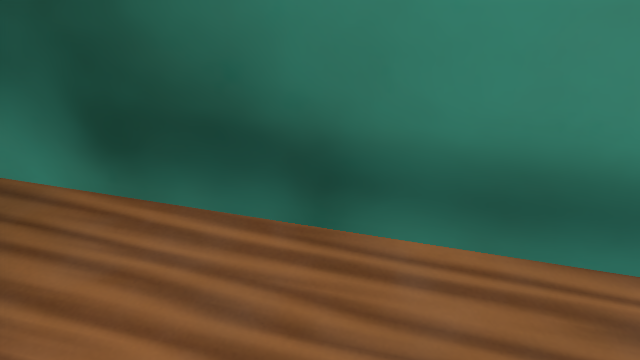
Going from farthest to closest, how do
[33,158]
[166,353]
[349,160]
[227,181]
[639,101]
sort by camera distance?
1. [33,158]
2. [227,181]
3. [349,160]
4. [639,101]
5. [166,353]

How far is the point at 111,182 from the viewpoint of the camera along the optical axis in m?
0.80

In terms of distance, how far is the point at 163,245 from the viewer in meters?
0.26

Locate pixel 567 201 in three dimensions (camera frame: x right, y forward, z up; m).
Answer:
(0.351, 0.600, -0.031)

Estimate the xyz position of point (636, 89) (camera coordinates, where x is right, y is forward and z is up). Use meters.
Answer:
(0.365, 0.488, 0.105)

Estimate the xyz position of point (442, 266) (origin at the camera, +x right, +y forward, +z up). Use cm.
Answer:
(7.0, 24.2, -4.9)

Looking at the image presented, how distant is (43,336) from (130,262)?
5.4 cm

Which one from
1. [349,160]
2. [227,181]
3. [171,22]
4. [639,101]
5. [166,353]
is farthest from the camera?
[227,181]

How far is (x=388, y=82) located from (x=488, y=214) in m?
0.26

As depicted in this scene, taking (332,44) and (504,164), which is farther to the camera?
(504,164)

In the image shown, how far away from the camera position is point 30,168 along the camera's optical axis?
823 millimetres

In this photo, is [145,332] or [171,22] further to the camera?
[171,22]

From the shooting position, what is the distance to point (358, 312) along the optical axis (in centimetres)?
21.8

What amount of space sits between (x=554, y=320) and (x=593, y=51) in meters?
0.39

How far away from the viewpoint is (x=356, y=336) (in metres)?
0.21

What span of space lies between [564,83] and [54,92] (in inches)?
29.42

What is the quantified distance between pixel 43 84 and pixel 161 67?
22.8cm

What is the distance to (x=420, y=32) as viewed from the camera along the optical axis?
0.50 meters

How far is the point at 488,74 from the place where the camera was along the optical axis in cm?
51.6

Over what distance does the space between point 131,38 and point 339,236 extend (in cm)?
49.4

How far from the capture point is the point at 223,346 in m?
0.20

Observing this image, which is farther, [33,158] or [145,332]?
[33,158]

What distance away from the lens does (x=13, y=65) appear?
2.210ft
